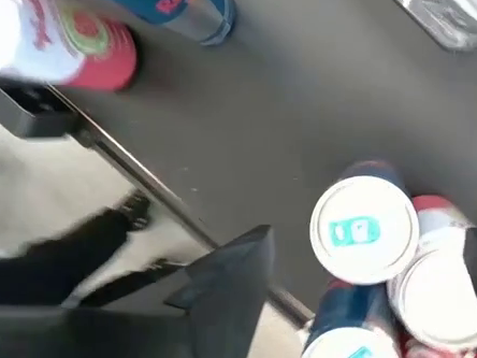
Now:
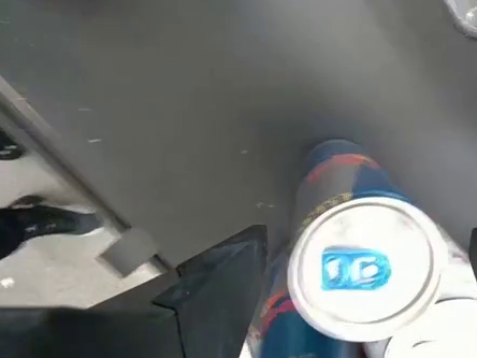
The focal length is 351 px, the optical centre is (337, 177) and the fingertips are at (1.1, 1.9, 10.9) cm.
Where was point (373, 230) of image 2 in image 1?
[362, 201]
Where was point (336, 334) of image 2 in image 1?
[350, 279]
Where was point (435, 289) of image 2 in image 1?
[415, 237]
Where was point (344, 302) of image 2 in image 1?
[351, 254]
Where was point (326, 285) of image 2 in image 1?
[336, 243]
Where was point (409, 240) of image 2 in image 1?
[390, 205]
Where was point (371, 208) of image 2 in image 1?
[357, 186]
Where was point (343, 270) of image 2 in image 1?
[346, 232]
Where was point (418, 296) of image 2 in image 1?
[406, 246]
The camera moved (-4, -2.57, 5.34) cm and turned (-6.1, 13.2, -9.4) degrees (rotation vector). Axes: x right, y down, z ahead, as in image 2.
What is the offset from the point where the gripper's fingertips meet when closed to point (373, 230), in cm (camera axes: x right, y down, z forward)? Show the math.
In image 1: (362, 201)
Lens distortion: small
Without the rotation = (362, 201) rotated by (6.1, -13.2, 9.4) degrees = (280, 161)
Disparity in x = 280 - 373 = -93 px
Pixels from centre = 280 - 337 = -57 px
Depth = (focal length * move right - pixels from centre * move ahead) / disparity = (351 * (-4) - (-57) * 5.34) / (-93) = (-1404 - (-304.38)) / (-93) = -1099.62 / (-93) = 11.8 cm
Right of the camera = (x - centre x) * depth / focal length = (373 - 337) * 11.8 / 351 = 1.2 cm
Down from the camera = (y - centre y) * depth / focal length = (230 - 177) * 11.8 / 351 = 1.8 cm
Offset = (right, down, depth) - fingertips = (1.2, 1.8, 11.8) - (1.1, 1.9, 10.9) = (0.1, -0.1, 0.9) cm
Between the fingers? maybe
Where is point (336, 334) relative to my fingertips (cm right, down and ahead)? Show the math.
In image 1: (350, 279)
Lens distortion: small
Without the rotation = (350, 279) rotated by (6.1, -13.2, 9.4) degrees = (255, 236)
Disparity in y = 236 - 334 = -98 px
Pixels from centre = 236 - 177 = 59 px
Depth = (focal length * move down - pixels from centre * move ahead) / disparity = (351 * (-2.57) - 59 * 5.34) / (-98) = (-902.07 - 315.06) / (-98) = -1217.13 / (-98) = 12.4 cm
Right of the camera = (x - centre x) * depth / focal length = (336 - 337) * 12.4 / 351 = 0.0 cm
Down from the camera = (y - centre y) * depth / focal length = (334 - 177) * 12.4 / 351 = 5.5 cm
Offset = (right, down, depth) - fingertips = (0.0, 5.5, 12.4) - (1.1, 1.9, 10.9) = (-1.1, 3.6, 1.5) cm
Between the fingers? no
